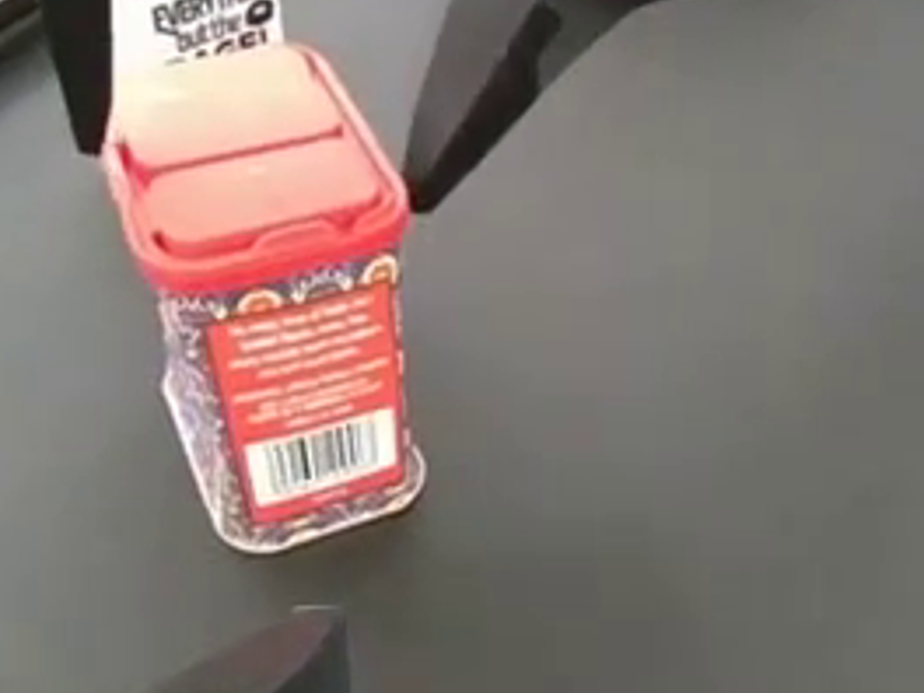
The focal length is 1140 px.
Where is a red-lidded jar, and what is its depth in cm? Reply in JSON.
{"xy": [250, 173], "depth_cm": 19.5}
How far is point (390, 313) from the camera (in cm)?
21.1
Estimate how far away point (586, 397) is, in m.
0.28
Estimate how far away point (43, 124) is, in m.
0.34
